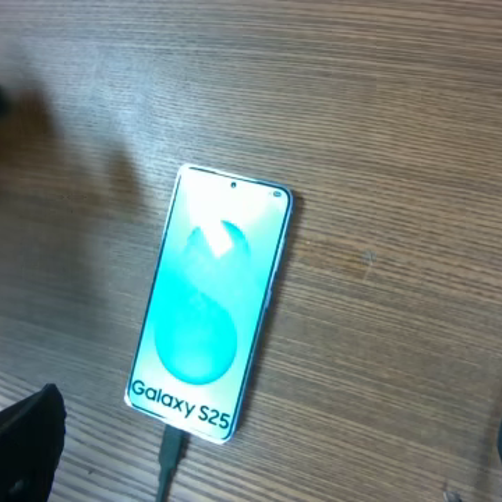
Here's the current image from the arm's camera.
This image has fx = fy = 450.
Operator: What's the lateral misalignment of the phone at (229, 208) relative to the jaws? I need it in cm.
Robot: left 3.1
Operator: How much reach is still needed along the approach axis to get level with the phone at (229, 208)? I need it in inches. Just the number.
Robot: 6.5
